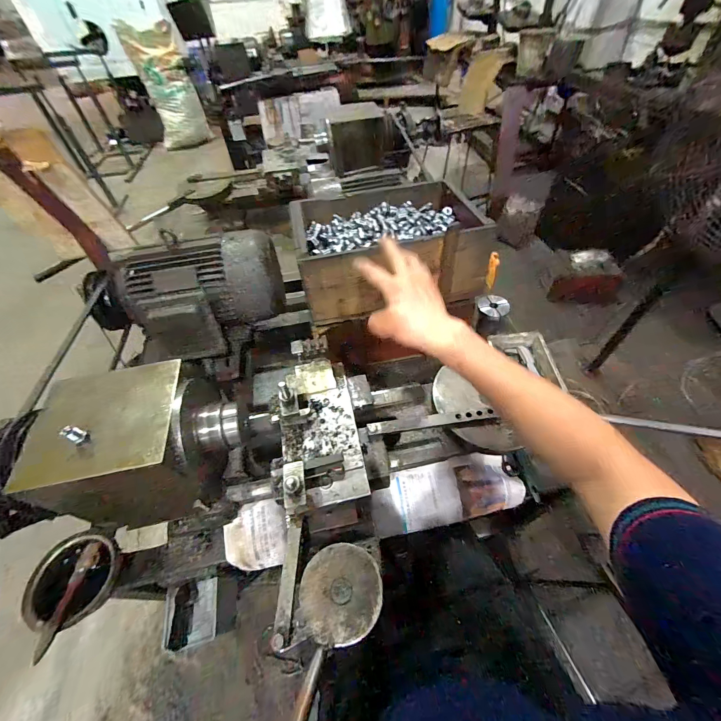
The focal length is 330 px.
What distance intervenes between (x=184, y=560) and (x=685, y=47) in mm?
2609

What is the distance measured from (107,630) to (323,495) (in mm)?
1202

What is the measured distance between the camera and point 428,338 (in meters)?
0.36

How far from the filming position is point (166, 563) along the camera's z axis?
0.59m

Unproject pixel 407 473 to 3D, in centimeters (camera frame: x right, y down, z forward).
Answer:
(8.7, 20.9, 60.5)

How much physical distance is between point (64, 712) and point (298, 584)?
3.907 feet

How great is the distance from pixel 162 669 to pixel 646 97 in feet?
10.17

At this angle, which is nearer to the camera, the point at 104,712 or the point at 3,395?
the point at 3,395

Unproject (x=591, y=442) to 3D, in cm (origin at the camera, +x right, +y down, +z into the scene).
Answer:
(21.1, 7.5, 29.9)

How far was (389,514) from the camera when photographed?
1.930 feet

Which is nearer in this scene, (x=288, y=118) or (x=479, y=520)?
(x=479, y=520)

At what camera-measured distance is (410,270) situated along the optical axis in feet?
1.29

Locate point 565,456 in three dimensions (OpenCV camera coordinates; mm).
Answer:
(197, 92, 315)

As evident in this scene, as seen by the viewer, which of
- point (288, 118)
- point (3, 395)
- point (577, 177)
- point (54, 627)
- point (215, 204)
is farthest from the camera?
point (288, 118)

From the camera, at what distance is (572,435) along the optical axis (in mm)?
310

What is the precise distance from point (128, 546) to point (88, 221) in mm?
706

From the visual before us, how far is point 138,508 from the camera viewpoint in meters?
0.59

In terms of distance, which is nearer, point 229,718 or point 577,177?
point 229,718

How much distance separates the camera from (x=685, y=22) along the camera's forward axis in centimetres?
141.1

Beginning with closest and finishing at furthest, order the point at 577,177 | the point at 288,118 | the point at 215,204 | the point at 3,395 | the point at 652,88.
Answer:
the point at 3,395
the point at 215,204
the point at 652,88
the point at 577,177
the point at 288,118

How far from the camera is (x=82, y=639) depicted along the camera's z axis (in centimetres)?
101.3

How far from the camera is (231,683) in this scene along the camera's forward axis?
1004 mm

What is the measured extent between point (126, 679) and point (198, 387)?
1081 millimetres
